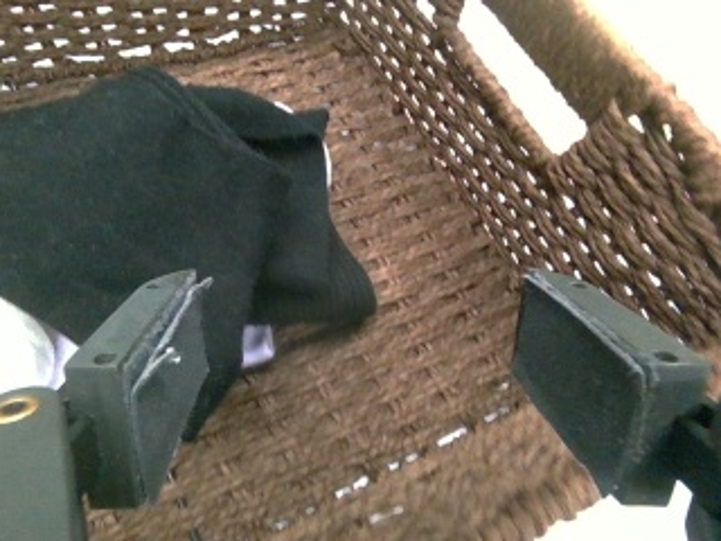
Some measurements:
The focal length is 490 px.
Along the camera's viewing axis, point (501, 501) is 117 millimeters out.
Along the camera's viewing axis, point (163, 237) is 151 millimeters out.
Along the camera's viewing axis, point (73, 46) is 234 millimeters out.
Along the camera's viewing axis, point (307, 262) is 179 millimeters out.
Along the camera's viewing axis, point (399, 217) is 260 millimeters out.
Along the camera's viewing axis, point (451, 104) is 247 millimeters out.
